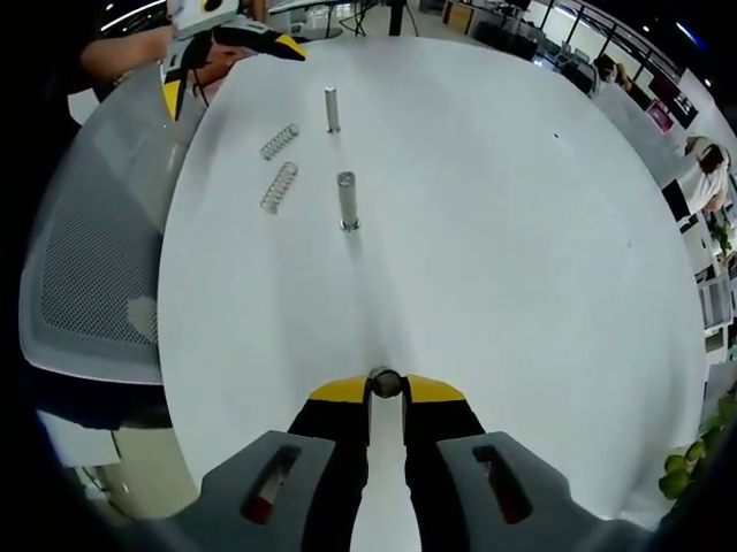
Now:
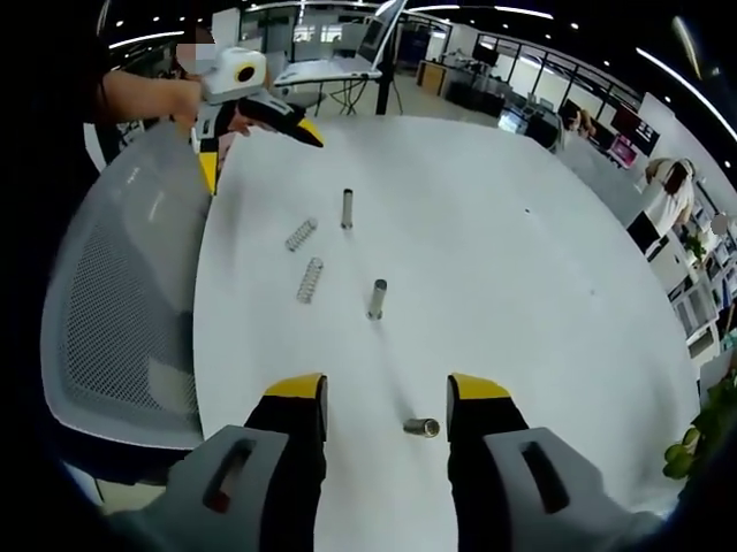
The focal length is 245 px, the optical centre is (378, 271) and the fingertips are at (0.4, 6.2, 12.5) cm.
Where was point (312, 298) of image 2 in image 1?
[279, 205]
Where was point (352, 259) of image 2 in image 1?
[334, 165]
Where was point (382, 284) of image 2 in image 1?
[349, 177]
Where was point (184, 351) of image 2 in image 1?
[153, 276]
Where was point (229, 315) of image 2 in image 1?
[194, 232]
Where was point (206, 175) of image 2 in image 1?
[167, 103]
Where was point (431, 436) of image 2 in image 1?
[389, 396]
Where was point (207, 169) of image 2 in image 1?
[169, 98]
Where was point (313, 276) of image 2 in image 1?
[284, 182]
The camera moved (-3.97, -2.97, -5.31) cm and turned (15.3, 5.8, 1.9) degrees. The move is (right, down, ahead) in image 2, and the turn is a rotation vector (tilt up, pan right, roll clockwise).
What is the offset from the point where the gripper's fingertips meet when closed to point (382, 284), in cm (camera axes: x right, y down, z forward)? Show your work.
Same point in image 1: (349, 177)
Lens distortion: small
Without the rotation = (349, 177) rotated by (-15.3, -5.8, -1.9) degrees = (324, 247)
Shift in x = 324 - 382 = -58 px
Pixels from centre = 324 - 378 = -54 px
Depth = (focal length * move right - pixels from centre * move ahead) / shift = (245 * (-3.97) - (-54) * (-5.31)) / (-58) = (-972.65 - 286.74) / (-58) = -1259.39 / (-58) = 21.7 cm
Right of the camera = (x - centre x) * depth / focal length = (382 - 378) * 21.7 / 245 = 0.4 cm
Down from the camera = (y - centre y) * depth / focal length = (284 - 271) * 21.7 / 245 = 1.2 cm
Offset = (right, down, depth) - fingertips = (0.4, 1.2, 21.7) - (0.4, 6.2, 12.5) = (0.0, -5.0, 9.2) cm
Would the fingertips close on that exact spot? no
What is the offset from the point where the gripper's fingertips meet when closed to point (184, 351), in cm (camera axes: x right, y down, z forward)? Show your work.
Same point in image 1: (153, 276)
Lens distortion: too large to triangulate
Depth by eye ≈ 20.7 cm
Right of the camera ≈ -22.7 cm
Down from the camera ≈ 9.4 cm
Offset = (right, down, depth) - fingertips = (-22.7, 9.4, 20.7) - (0.4, 6.2, 12.5) = (-23.1, 3.2, 8.2) cm
Would the fingertips close on that exact spot? no
